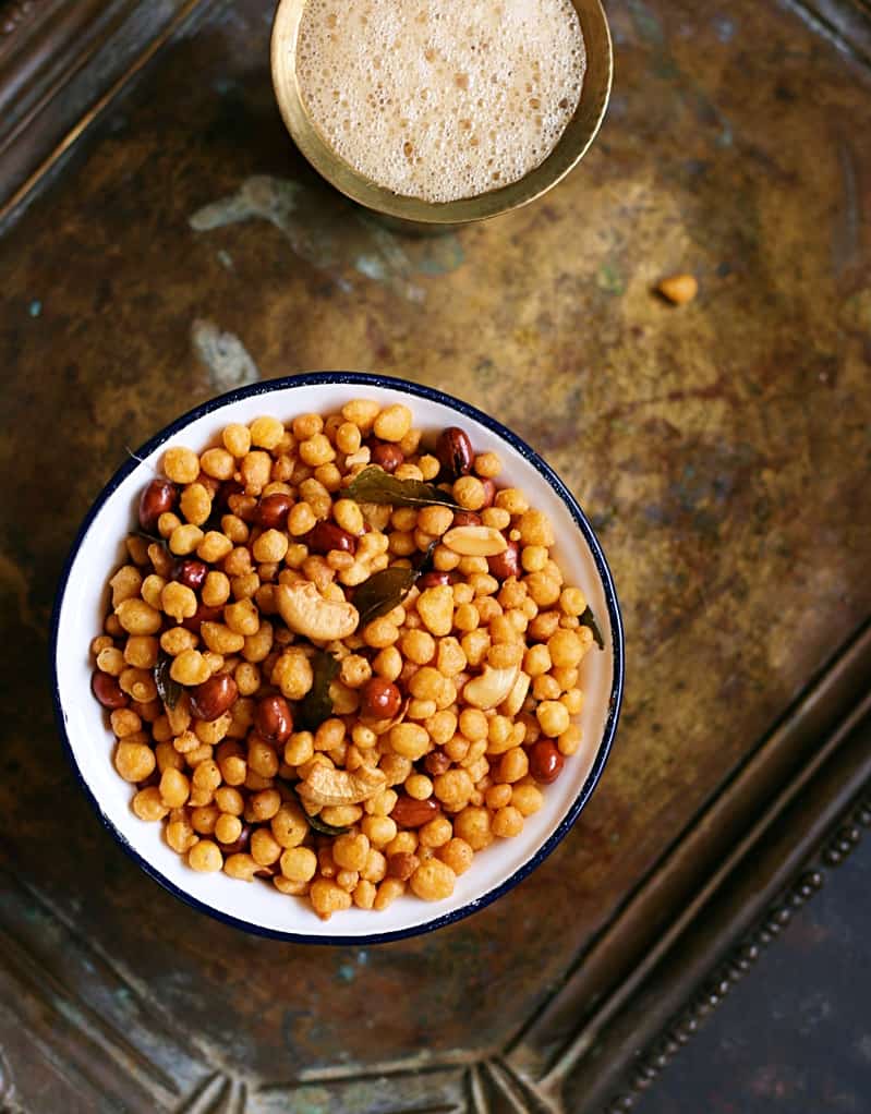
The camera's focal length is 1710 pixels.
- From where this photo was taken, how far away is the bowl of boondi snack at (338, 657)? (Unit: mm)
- Approximately 418 millimeters
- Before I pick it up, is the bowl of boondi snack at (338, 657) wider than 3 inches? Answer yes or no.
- Yes
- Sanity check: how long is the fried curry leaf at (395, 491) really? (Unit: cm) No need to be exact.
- Approximately 3 centimeters
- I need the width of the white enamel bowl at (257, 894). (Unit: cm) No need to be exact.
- Approximately 14 centimeters
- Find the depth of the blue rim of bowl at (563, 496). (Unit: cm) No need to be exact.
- Approximately 44 centimeters
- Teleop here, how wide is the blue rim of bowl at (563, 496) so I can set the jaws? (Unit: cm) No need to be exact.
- Approximately 14 centimeters
